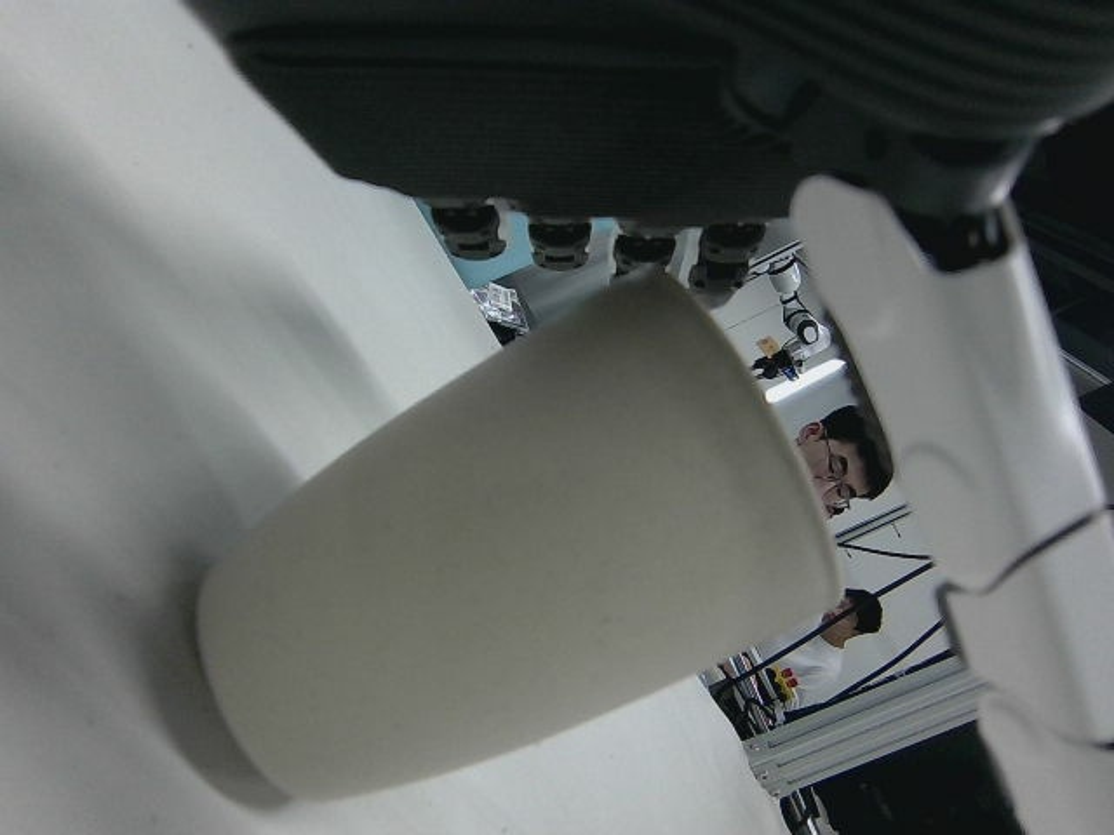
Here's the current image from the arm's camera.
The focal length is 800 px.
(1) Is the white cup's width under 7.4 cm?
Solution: yes
